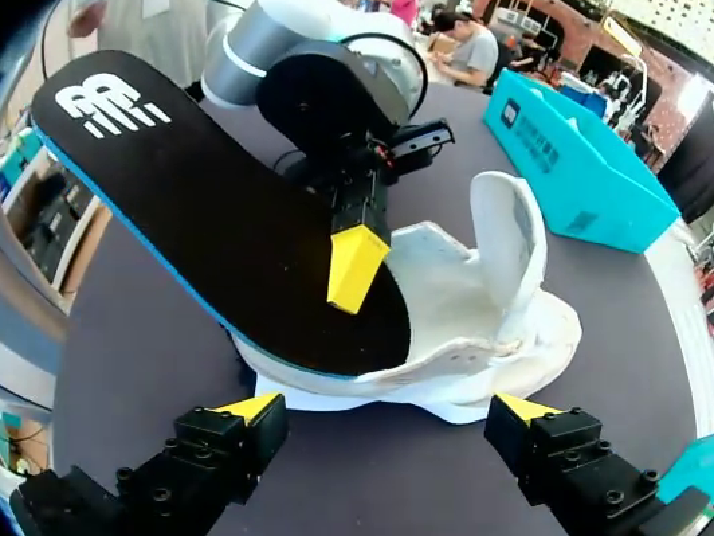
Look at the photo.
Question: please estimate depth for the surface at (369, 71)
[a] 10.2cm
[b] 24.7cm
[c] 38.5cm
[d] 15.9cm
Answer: [d]

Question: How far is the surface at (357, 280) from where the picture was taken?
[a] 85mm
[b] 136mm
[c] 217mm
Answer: [b]

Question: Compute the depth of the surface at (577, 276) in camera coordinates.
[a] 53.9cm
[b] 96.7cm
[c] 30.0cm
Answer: [c]

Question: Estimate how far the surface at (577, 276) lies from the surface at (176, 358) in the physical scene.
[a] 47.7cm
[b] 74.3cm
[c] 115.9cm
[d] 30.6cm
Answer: [a]

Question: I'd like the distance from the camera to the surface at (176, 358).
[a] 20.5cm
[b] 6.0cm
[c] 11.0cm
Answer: [a]

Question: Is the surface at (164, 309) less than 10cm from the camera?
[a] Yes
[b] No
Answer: [b]

